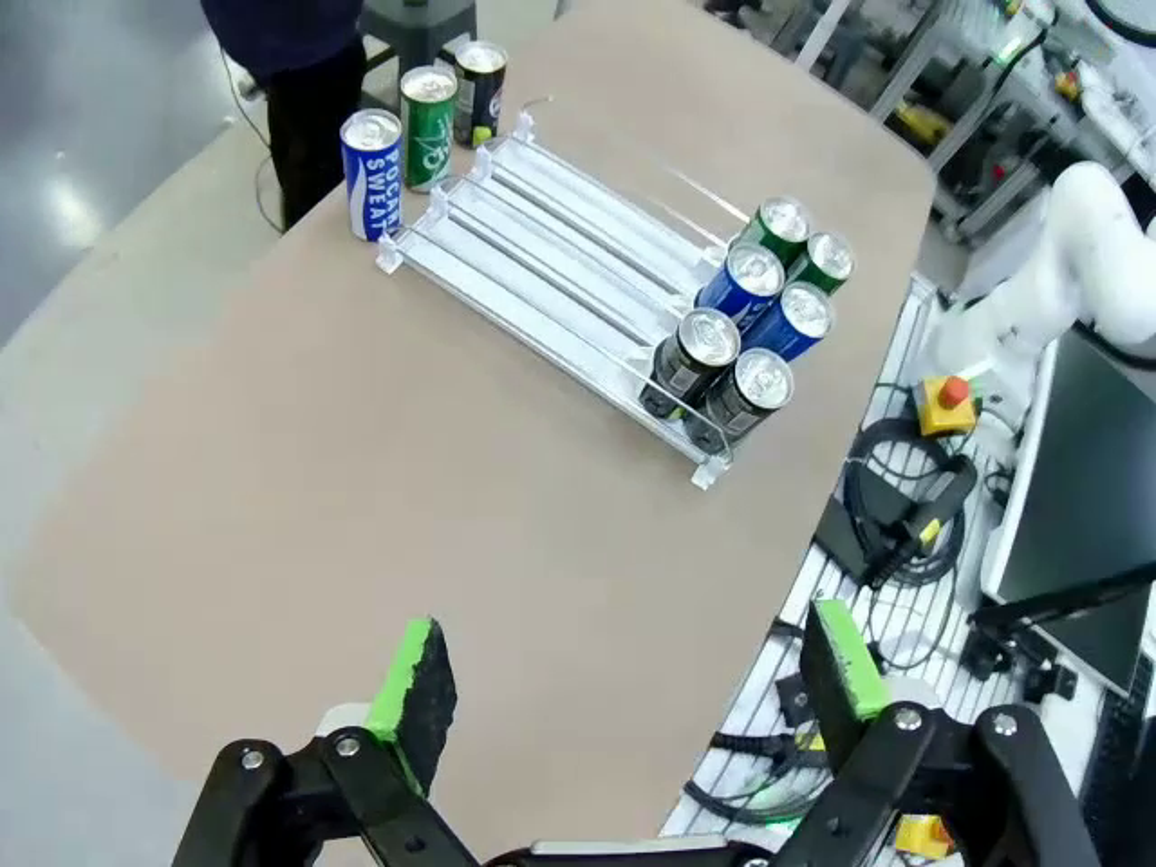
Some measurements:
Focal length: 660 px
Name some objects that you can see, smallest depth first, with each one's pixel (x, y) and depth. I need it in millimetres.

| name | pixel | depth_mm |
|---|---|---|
| blue soda can | [369, 139] | 494 |
| black soda can | [761, 383] | 499 |
| black soda can | [705, 342] | 500 |
| blue soda can | [802, 315] | 510 |
| blue soda can | [750, 277] | 511 |
| green soda can | [428, 91] | 523 |
| green soda can | [826, 262] | 536 |
| green soda can | [781, 224] | 538 |
| black soda can | [479, 64] | 572 |
| white can rack | [569, 266] | 637 |
| black monitor | [1088, 515] | 804 |

